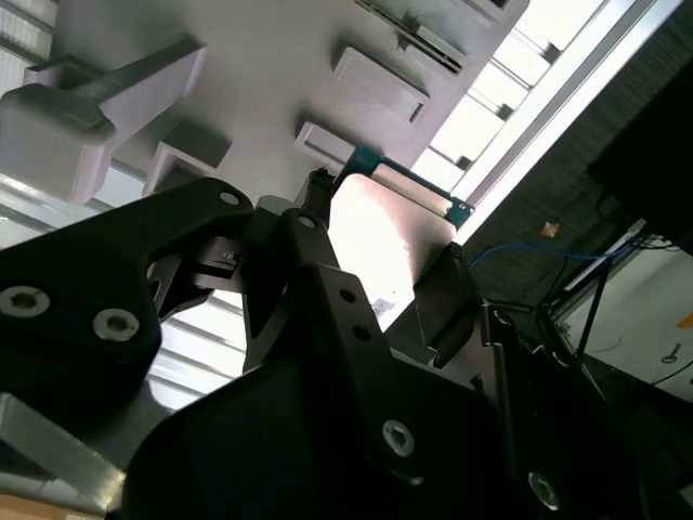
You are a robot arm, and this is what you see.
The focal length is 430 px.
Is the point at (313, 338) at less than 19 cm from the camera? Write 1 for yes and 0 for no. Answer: 1
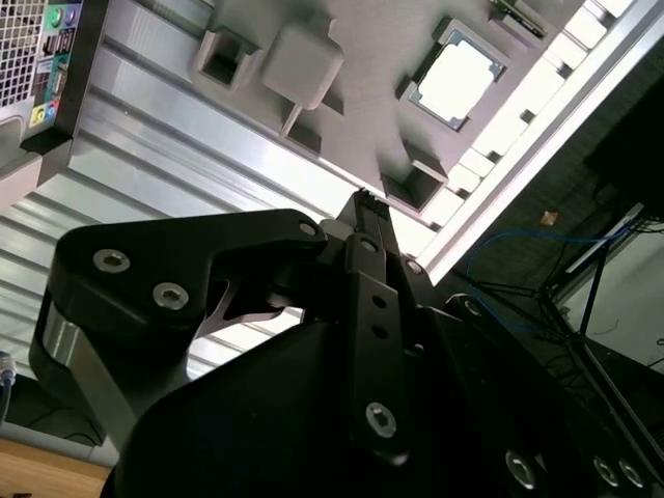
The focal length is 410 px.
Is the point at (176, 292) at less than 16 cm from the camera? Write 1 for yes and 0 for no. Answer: 1
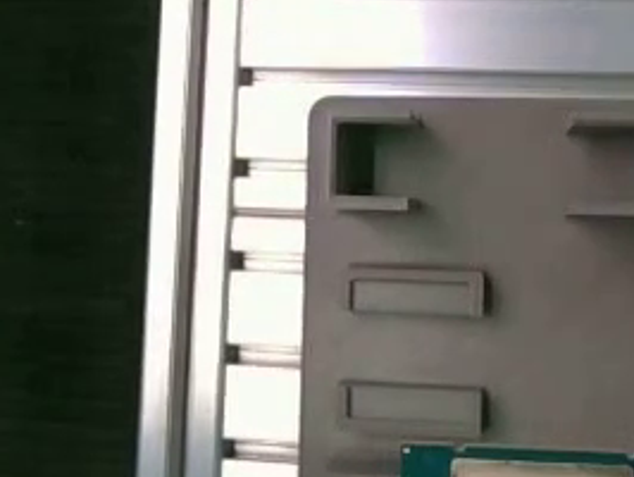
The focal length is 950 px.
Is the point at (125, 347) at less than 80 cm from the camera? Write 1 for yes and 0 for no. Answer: 0
